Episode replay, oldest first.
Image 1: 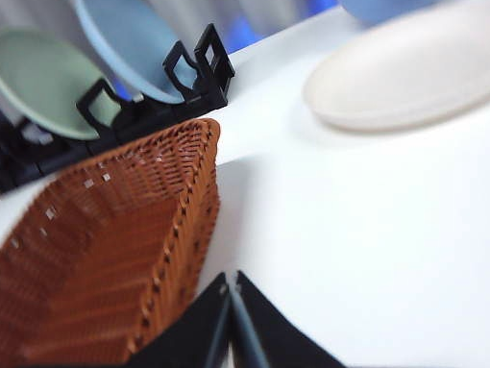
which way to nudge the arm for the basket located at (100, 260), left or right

Left.

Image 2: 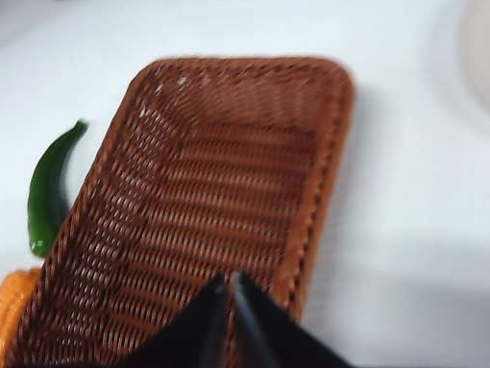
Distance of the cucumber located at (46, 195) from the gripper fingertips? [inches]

13.5 in.

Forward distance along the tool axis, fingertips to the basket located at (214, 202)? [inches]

9.0 in.

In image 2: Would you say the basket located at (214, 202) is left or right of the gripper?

Left.

